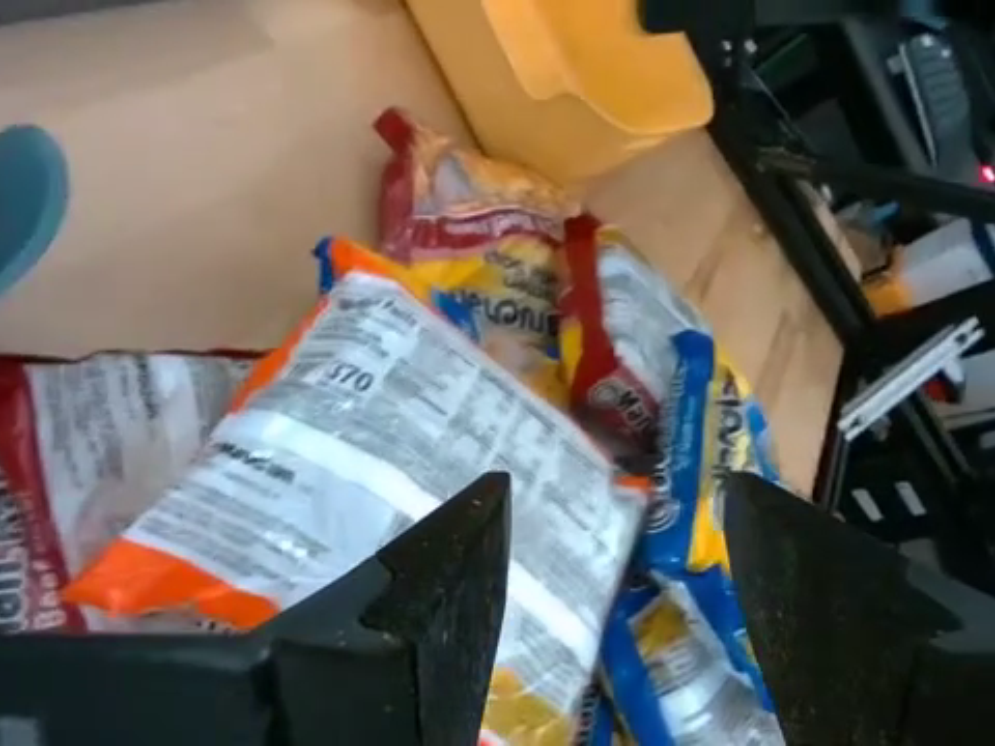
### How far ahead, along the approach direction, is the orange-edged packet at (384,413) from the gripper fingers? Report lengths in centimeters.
Roughly 6.2 cm

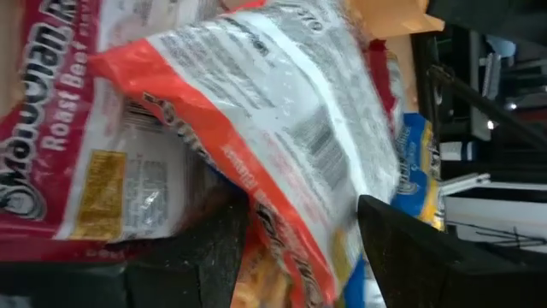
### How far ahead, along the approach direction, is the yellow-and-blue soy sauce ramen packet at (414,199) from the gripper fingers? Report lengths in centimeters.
Roughly 4.4 cm

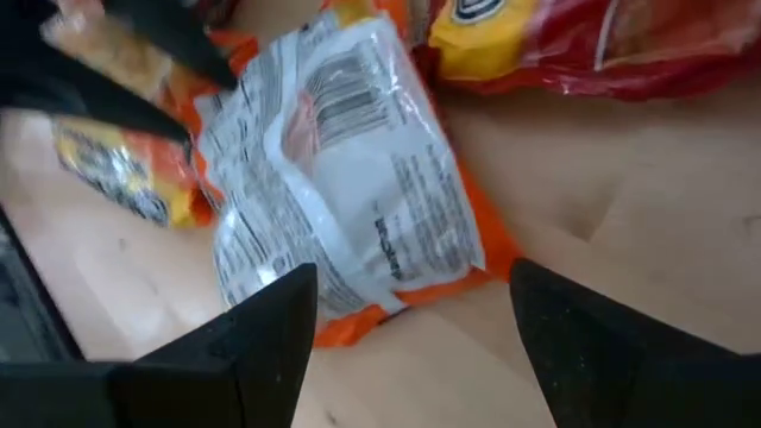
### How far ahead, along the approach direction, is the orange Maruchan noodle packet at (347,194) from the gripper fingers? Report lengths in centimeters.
Roughly 1.8 cm

